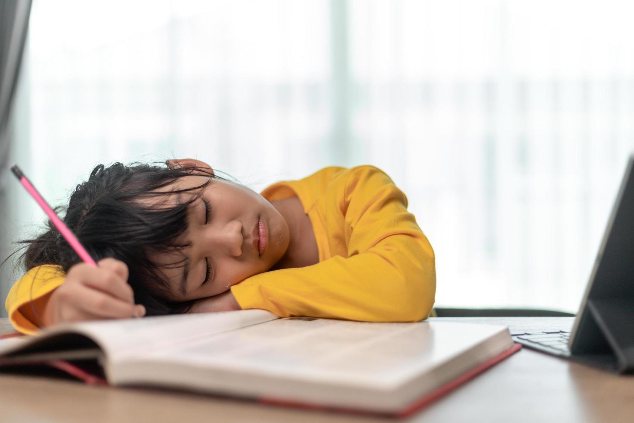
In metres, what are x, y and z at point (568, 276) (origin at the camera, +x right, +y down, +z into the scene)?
(1.03, 0.27, 2.23)

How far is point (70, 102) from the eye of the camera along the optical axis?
2.37 metres

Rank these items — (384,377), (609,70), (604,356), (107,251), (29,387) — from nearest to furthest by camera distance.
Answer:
1. (384,377)
2. (29,387)
3. (604,356)
4. (107,251)
5. (609,70)

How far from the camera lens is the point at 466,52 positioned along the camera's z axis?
2.21 metres

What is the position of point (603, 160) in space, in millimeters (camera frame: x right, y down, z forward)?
(1169, -207, 2217)

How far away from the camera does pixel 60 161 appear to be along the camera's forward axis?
237 cm

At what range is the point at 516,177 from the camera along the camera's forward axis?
7.30 ft

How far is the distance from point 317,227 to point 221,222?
0.26 meters

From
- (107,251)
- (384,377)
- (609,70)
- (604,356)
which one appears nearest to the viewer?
(384,377)

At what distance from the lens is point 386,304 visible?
0.63 meters

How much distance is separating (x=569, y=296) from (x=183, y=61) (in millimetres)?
1889

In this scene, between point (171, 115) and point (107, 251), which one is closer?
point (107, 251)

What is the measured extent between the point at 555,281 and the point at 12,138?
2.34 meters

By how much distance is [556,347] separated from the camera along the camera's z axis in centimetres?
52

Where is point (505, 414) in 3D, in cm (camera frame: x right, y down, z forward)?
(11, 12, 33)

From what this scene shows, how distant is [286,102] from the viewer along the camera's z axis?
2291mm

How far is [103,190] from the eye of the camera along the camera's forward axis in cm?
82

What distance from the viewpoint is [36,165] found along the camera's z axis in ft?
7.76

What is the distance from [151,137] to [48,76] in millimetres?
537

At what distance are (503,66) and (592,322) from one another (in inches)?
76.3

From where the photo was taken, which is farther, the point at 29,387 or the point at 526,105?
the point at 526,105

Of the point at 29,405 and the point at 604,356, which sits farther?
the point at 604,356

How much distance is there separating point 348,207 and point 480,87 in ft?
4.98
